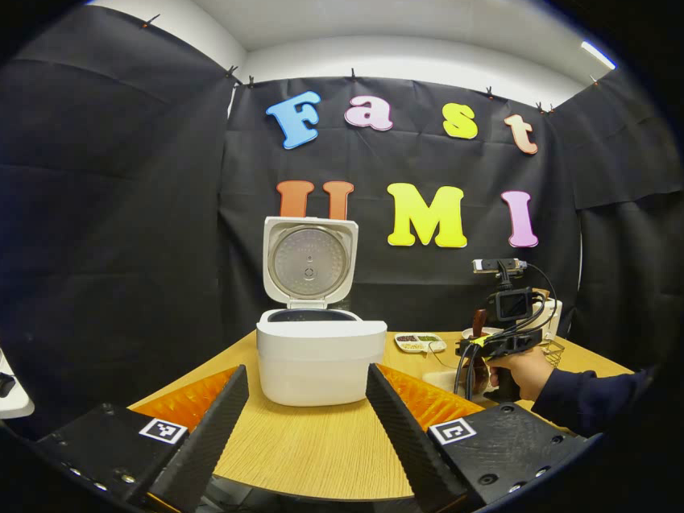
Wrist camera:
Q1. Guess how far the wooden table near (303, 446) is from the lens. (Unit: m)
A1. 0.273 meters.

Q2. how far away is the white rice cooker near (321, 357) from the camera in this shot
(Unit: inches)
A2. 14.7 inches.

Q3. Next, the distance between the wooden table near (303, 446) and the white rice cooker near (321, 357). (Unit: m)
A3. 0.169 meters.

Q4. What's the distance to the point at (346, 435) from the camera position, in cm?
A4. 30.7 centimeters.

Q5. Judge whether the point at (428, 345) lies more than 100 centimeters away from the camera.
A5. No.

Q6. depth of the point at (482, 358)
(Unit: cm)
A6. 32.1 centimeters.

